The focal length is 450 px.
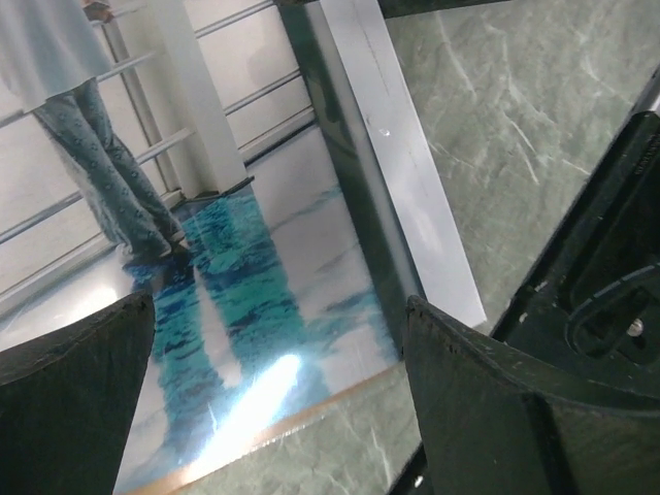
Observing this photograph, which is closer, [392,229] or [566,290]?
[392,229]

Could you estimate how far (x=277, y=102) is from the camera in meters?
0.194

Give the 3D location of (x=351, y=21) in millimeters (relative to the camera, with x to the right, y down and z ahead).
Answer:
(9, -102, 202)

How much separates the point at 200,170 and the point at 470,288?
5.57 inches

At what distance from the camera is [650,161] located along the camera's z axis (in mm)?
249

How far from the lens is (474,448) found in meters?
0.091

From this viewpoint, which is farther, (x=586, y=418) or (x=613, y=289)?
(x=613, y=289)

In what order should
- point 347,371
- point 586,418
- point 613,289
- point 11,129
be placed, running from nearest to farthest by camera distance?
point 586,418 < point 11,129 < point 347,371 < point 613,289

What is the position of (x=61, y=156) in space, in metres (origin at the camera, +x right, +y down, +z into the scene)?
(-0.108, -0.037, 0.170)

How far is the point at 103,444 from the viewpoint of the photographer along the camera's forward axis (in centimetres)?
10.5

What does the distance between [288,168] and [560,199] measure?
14.8cm

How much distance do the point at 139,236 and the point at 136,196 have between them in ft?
0.055

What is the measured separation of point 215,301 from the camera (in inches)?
7.49

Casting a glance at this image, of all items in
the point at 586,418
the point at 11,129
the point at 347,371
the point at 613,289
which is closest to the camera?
the point at 586,418

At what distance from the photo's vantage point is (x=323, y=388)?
0.207 m

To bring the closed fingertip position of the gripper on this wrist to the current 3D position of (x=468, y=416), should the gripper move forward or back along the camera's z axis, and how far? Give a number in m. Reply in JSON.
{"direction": "back", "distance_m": 0.053}

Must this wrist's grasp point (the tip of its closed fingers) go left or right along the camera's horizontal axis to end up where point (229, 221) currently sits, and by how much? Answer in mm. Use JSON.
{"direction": "left", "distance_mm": 26}

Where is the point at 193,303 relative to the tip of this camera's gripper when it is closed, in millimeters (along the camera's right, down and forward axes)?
(-41, 6, 40)

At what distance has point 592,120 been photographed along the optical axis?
0.812 ft

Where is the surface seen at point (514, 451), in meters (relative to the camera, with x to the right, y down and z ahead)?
(0.030, 0.034, 0.076)

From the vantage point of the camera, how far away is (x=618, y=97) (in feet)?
0.826

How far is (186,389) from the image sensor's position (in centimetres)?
18.9

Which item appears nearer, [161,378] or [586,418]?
[586,418]

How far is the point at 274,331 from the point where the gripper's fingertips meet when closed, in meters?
0.054

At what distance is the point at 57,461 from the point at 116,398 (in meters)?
0.028

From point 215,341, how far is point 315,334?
0.148ft

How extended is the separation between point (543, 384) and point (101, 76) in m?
0.185
